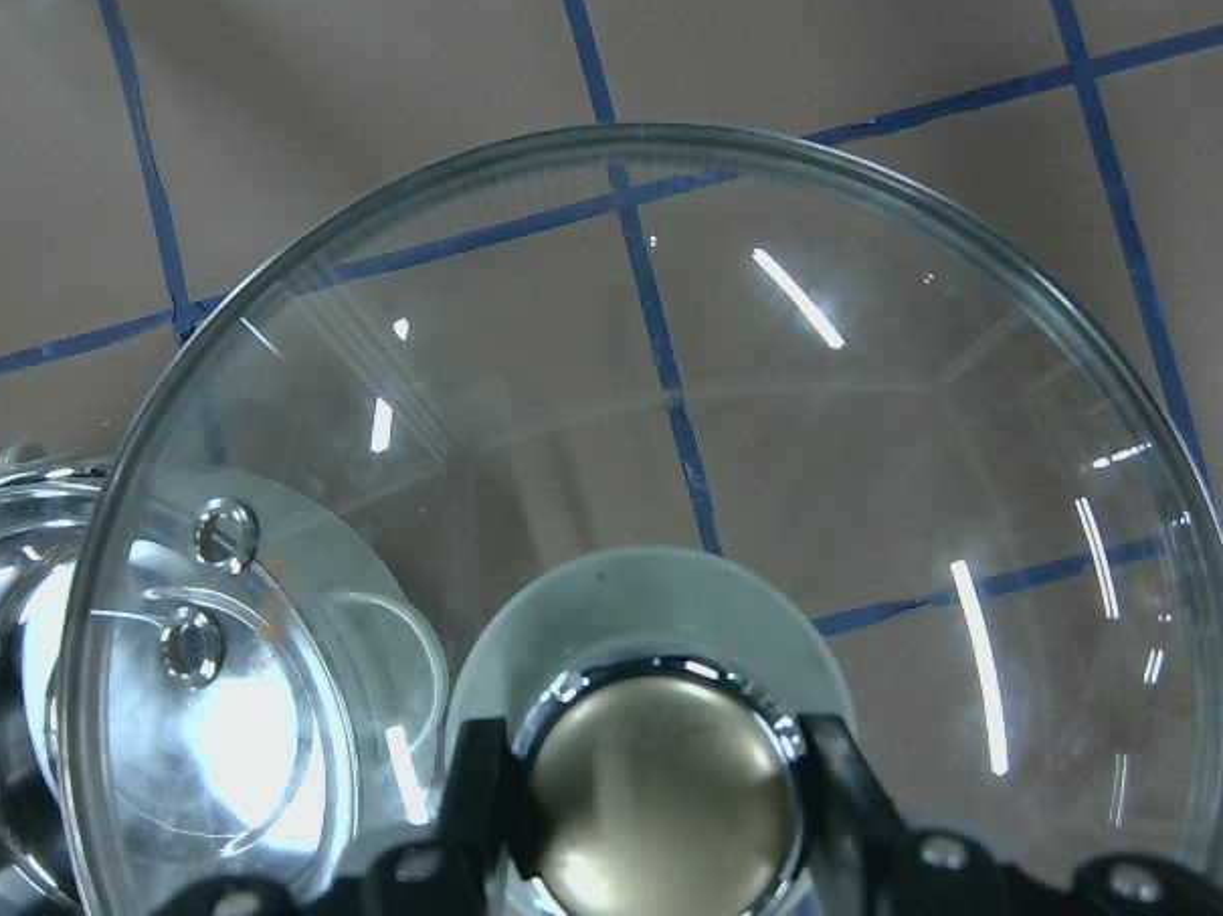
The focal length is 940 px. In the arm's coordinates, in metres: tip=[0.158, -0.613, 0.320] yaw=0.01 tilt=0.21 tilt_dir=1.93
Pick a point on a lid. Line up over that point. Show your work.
Lid: pixel (734, 344)
Spot straight below the gripper: (649, 769)
Gap right in the image ≈ 0.042 m
Gap up in the image ≈ 0.126 m
Image right, in the arm's axes = (cos(yaw), sin(yaw)) = (cos(0.01), sin(0.01)) = (1.000, 0.010)
Image up, in the arm's axes = (-sin(yaw), cos(yaw)) = (-0.010, 1.000)
Move = gap right × image right + gap up × image up = 0.042 × (1.000, 0.010) + 0.126 × (-0.010, 1.000) = (0.041, 0.126) m
Goal = tip + move = (0.158, -0.613) + (0.041, 0.126) = (0.199, -0.487) m
Length of the move = √(0.041² + 0.126²) = 0.133 m
Lined up before the move (within 0.02 m)? 0.133 ≥ 0.02, so no
